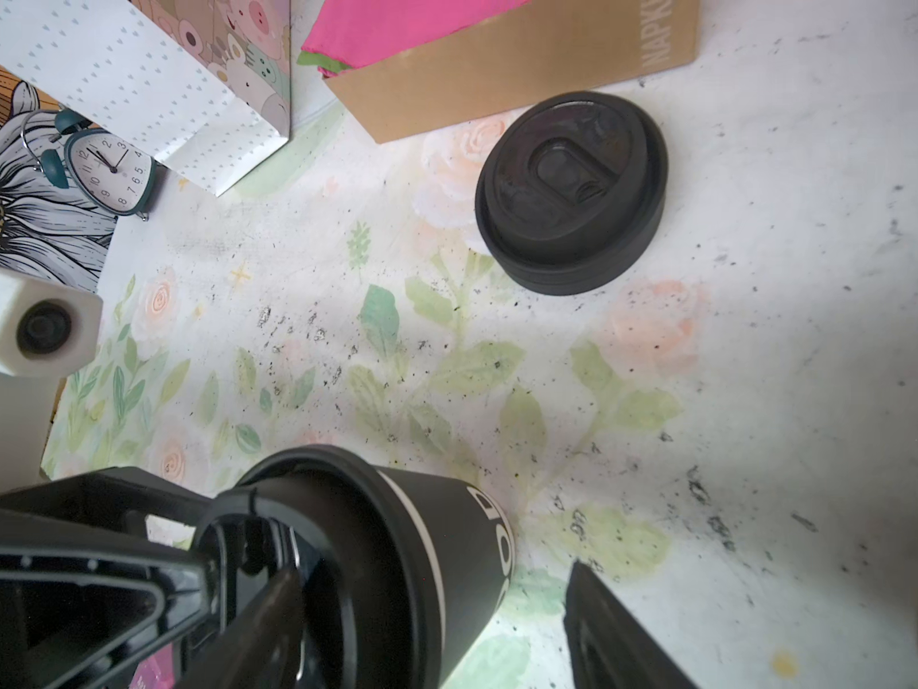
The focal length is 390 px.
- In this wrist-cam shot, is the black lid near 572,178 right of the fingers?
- yes
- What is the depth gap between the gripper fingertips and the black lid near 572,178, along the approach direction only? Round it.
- It's 13 cm.
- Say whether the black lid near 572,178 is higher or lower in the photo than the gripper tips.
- The black lid near 572,178 is higher in the photo.
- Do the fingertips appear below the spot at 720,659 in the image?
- No.
